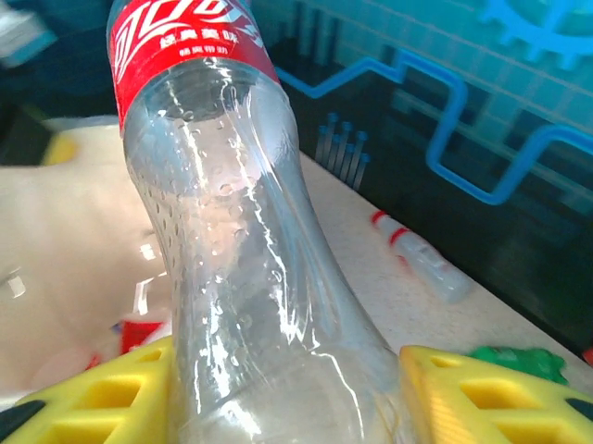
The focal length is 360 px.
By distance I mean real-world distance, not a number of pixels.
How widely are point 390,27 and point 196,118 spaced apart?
522mm

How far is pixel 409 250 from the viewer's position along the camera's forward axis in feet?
1.967

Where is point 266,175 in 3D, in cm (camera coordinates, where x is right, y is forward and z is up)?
(-0.8, 9.1, 1.3)

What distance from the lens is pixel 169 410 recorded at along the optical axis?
6.3 centimetres

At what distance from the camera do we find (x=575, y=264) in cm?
49.0

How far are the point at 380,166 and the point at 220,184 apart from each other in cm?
61.2

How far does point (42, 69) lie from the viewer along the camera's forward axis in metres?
0.622

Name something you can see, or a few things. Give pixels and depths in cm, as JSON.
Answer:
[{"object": "held bottle", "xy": [231, 230], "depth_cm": 8.4}, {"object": "small bottle", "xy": [422, 260], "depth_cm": 58.0}]

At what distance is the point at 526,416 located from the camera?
0.057 metres

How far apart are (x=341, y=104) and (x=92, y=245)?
1.558 ft

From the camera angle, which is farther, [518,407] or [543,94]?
[543,94]

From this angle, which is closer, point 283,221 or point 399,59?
point 283,221

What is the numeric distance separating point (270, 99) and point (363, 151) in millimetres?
596

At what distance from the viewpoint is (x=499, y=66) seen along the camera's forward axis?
1.444 ft

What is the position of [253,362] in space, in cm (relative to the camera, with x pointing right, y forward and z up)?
(-0.9, 7.2, -2.7)

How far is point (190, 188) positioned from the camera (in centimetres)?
8.9

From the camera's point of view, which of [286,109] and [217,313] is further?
[286,109]

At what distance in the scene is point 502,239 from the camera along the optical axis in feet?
1.817
